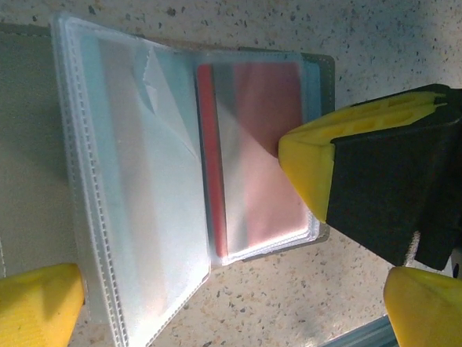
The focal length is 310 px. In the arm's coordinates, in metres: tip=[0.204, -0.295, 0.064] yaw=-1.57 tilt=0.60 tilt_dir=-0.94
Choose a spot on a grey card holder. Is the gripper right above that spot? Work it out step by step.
Grey card holder: at (16, 140)
Spot straight below the gripper: (196, 250)
Offset right in the picture ~ -0.058 m
Offset up in the picture ~ 0.044 m
Picture right, in the arm's axes = (cos(yaw), sin(yaw)) = (cos(-1.57), sin(-1.57)) = (0.001, -1.000)
Picture up, in the arm's axes = (-sin(yaw), cos(yaw)) = (1.000, 0.001)
Move = offset right * picture right + offset up * picture up = -0.058 * (0.001, -1.000) + 0.044 * (1.000, 0.001) = (0.044, 0.058) m
Goal = tip + move = (0.204, -0.295) + (0.044, 0.058) = (0.248, -0.237) m
Distance to move = sqrt(0.044**2 + 0.058**2) = 0.073 m
Lined up (within 0.02 m)? 0.073 >= 0.02, so no
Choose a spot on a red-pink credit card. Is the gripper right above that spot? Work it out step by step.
Red-pink credit card: at (263, 140)
Spot straight below the gripper: (196, 250)
Offset right in the picture ~ 0.039 m
Offset up in the picture ~ 0.042 m
Picture right, in the arm's axes = (cos(yaw), sin(yaw)) = (cos(-1.57), sin(-1.57)) = (0.001, -1.000)
Picture up, in the arm's axes = (-sin(yaw), cos(yaw)) = (1.000, 0.001)
Move = offset right * picture right + offset up * picture up = 0.039 * (0.001, -1.000) + 0.042 * (1.000, 0.001) = (0.042, -0.039) m
Goal = tip + move = (0.204, -0.295) + (0.042, -0.039) = (0.246, -0.334) m
Distance to move = sqrt(0.042**2 + (-0.039)**2) = 0.057 m
Lined up (within 0.02 m)? 0.057 >= 0.02, so no
